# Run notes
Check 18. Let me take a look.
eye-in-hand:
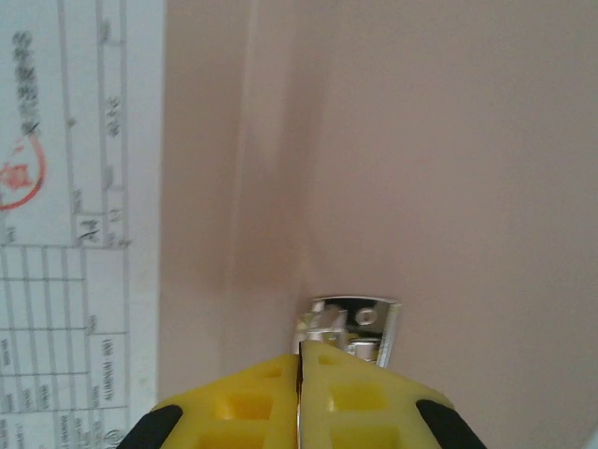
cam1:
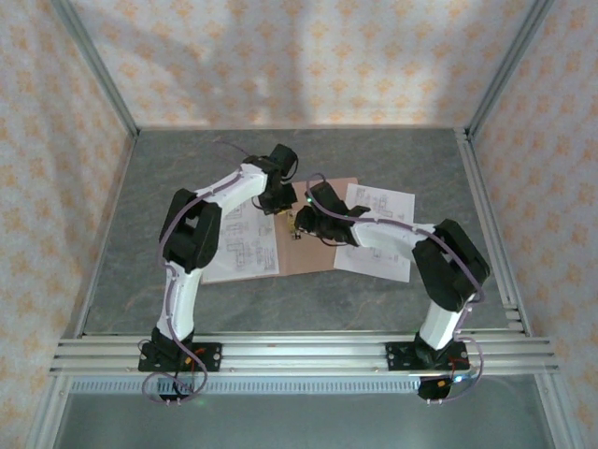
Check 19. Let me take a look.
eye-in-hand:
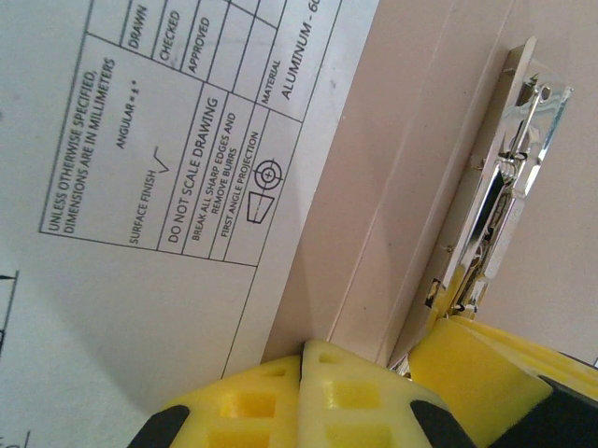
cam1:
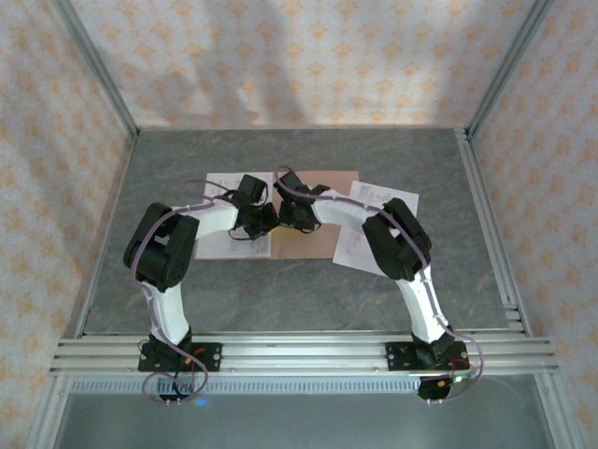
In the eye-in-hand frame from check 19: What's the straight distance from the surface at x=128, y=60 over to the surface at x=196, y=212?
Approx. 1 in
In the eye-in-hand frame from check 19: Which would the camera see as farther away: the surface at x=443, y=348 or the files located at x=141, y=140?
The surface at x=443, y=348
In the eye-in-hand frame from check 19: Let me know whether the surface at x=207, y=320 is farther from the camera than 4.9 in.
No
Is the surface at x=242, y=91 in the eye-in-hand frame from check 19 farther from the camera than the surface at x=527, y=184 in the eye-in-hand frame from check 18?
No
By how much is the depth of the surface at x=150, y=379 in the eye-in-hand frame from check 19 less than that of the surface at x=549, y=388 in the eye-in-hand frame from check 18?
3 in
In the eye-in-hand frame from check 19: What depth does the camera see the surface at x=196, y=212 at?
Approx. 3 in
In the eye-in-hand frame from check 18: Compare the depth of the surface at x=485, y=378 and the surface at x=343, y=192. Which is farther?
The surface at x=485, y=378
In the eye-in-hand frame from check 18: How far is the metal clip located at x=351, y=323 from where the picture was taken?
Approx. 5 in
